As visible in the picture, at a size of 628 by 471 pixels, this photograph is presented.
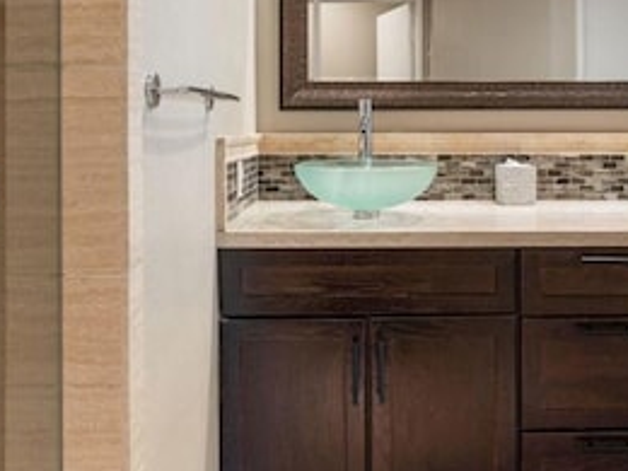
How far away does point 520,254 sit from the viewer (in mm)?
1997

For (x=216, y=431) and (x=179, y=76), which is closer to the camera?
(x=179, y=76)

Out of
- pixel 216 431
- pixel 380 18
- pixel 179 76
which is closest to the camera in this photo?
pixel 179 76

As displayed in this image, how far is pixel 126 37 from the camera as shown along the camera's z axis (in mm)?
1072

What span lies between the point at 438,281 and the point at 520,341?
254mm

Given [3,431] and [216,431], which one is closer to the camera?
[3,431]

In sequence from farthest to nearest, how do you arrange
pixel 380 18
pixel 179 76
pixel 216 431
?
pixel 380 18, pixel 216 431, pixel 179 76

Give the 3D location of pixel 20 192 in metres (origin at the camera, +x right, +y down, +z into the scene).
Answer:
(-0.39, -0.06, 1.08)

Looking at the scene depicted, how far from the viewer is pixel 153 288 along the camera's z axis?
4.36 feet

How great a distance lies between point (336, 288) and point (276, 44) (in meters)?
0.96

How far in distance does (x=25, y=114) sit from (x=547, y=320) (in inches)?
55.0

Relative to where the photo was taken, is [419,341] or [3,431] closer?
[3,431]

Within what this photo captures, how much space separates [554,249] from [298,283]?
64 centimetres

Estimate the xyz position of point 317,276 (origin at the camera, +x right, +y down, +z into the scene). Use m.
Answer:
(0.01, 0.10, 2.02)

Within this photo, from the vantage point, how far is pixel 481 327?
6.61ft

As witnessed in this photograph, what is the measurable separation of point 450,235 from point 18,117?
1.18 m

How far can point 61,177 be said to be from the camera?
43.0 inches

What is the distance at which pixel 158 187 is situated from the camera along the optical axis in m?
1.35

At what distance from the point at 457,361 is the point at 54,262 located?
119cm

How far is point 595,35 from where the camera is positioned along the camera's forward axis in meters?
2.51

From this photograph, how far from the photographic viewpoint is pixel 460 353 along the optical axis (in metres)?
2.02

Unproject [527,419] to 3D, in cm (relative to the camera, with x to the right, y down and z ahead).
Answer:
(53, 45, 203)

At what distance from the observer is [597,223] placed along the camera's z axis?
6.78ft
